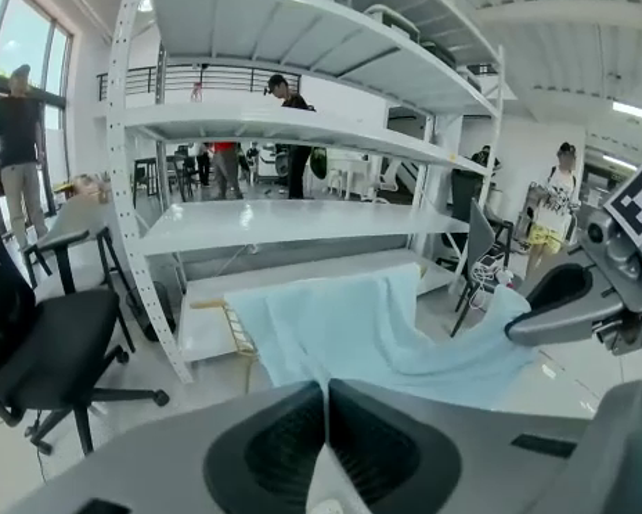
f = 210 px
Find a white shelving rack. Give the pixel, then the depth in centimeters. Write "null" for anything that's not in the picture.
(298, 220), 84 cm

